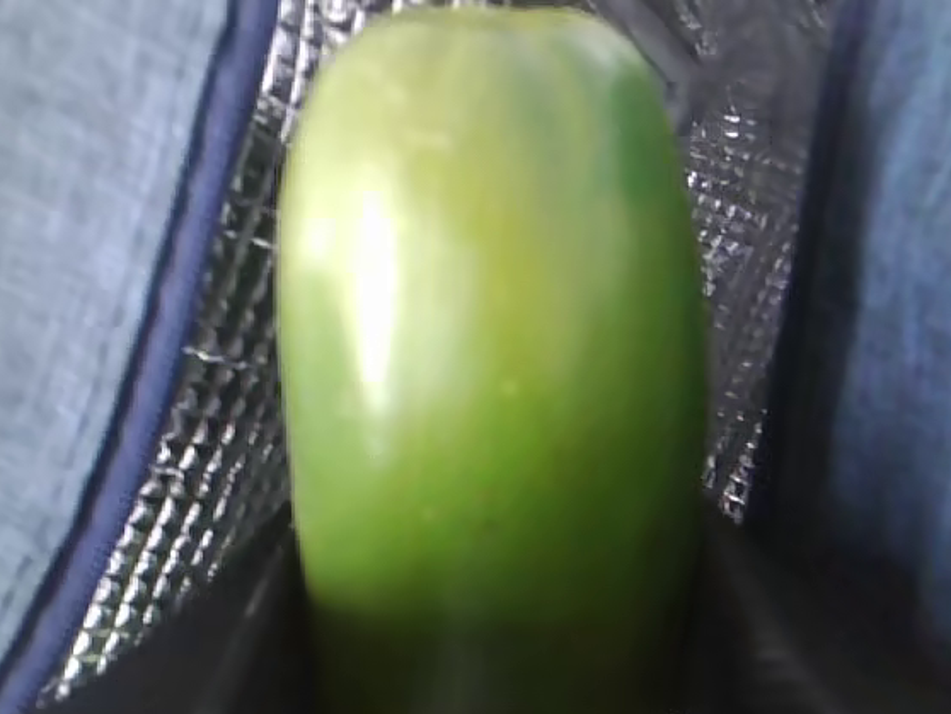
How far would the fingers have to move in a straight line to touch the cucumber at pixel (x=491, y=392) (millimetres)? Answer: 51
